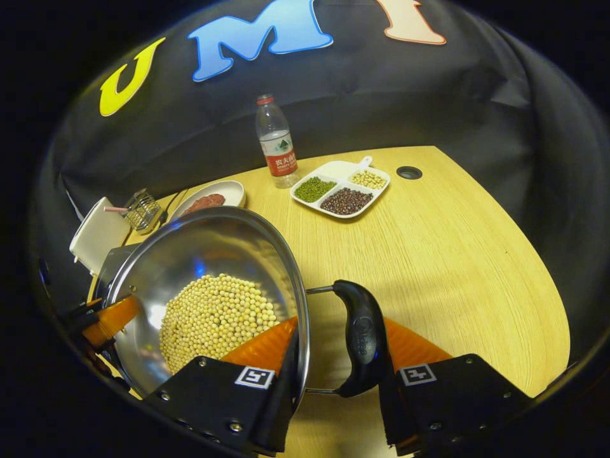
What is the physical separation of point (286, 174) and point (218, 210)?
24.5cm

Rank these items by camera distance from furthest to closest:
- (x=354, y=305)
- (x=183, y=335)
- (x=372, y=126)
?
(x=372, y=126) > (x=183, y=335) > (x=354, y=305)

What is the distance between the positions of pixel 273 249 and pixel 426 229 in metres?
0.226

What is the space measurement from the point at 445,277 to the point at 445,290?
0.021 metres

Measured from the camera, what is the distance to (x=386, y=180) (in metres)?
0.348

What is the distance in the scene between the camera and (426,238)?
249 mm

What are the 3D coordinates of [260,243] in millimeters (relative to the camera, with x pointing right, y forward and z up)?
(-39, 176, -15)

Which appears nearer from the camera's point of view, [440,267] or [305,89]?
[440,267]

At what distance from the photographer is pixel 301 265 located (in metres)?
0.277

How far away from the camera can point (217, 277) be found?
22.3 centimetres

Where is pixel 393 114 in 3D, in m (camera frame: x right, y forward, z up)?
(0.207, 0.399, 0.327)

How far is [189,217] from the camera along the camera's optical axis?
0.686ft

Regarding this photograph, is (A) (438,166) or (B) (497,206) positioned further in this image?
(A) (438,166)

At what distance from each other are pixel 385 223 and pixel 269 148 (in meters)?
0.266

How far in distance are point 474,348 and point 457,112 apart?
1.949 feet

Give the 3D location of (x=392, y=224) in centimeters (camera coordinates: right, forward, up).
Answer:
(13.0, 28.5, 0.9)

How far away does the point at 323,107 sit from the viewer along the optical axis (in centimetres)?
40.7

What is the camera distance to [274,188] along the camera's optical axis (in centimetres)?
45.0

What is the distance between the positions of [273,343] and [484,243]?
30.2 centimetres

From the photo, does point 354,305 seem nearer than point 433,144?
Yes

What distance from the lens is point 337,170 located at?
0.410 metres

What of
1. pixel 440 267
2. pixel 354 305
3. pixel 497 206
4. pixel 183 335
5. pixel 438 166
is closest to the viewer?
pixel 354 305

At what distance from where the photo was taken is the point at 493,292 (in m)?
0.156
